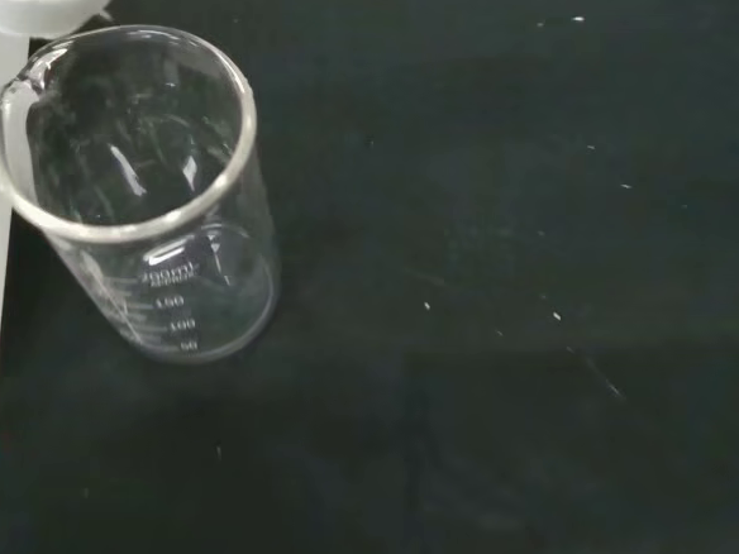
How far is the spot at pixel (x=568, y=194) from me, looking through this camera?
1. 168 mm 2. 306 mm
2
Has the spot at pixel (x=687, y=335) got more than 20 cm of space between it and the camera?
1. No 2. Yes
2
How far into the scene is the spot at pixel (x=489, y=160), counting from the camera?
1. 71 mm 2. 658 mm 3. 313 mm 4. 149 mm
3
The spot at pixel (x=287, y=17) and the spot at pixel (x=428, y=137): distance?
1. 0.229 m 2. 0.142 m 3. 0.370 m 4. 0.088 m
4
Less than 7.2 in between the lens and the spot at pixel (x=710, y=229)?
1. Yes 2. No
2
